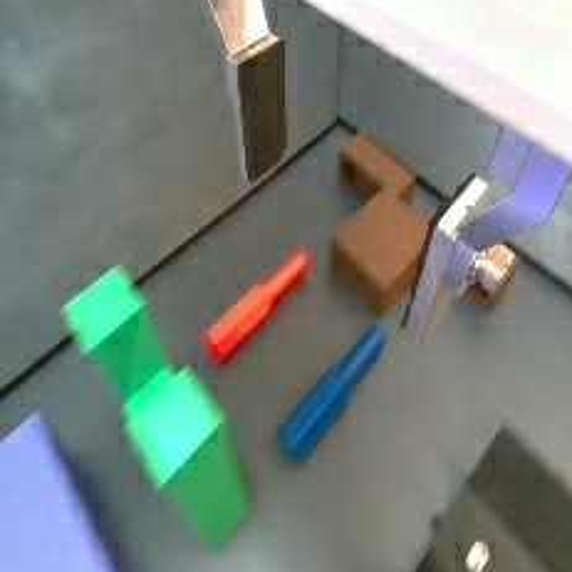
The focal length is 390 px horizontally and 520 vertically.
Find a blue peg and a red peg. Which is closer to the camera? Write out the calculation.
Blue peg: pixel (330, 394), depth ≈ 26.9 cm
Red peg: pixel (256, 308), depth ≈ 30.7 cm
Comparison: 26.9 < 30.7
Closer: blue peg
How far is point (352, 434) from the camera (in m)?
0.277
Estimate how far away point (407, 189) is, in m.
0.359
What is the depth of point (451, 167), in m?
0.377
